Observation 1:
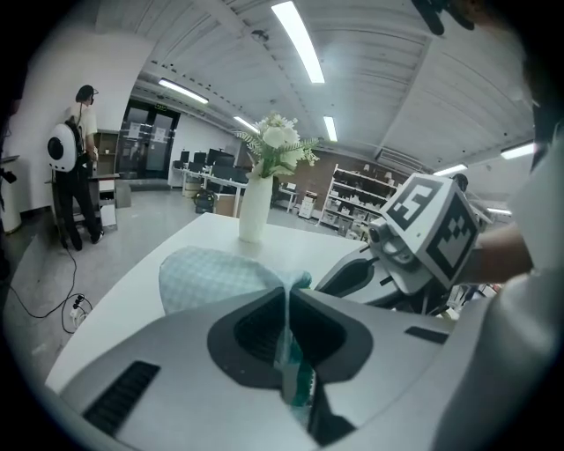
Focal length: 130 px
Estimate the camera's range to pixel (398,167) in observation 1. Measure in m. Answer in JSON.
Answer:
{"estimate_m": 3.31}
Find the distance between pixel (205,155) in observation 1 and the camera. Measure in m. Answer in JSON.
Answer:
{"estimate_m": 2.83}
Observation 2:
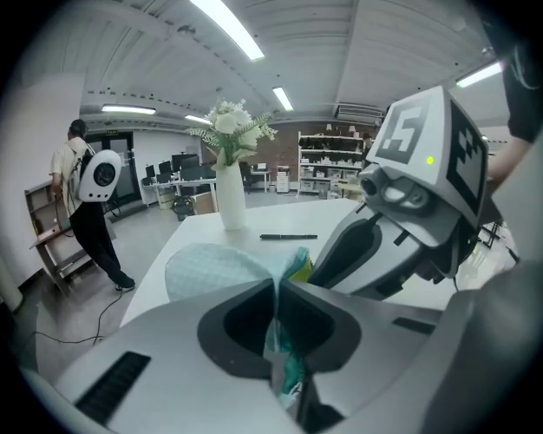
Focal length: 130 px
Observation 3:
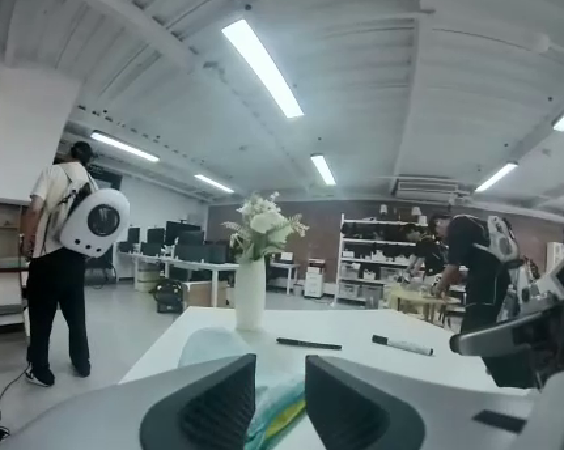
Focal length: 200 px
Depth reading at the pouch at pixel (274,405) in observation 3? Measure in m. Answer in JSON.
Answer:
{"estimate_m": 0.15}
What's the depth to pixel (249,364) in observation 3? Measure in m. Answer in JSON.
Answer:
{"estimate_m": 0.09}
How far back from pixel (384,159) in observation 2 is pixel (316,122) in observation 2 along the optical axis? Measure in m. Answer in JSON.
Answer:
{"estimate_m": 3.60}
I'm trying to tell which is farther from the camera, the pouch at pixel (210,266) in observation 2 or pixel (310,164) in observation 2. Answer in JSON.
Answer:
{"estimate": "pixel (310,164) in observation 2"}
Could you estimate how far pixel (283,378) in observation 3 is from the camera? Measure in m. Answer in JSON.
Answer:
{"estimate_m": 0.20}
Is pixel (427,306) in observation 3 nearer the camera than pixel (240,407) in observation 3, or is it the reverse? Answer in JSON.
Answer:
{"estimate": "pixel (240,407) in observation 3"}
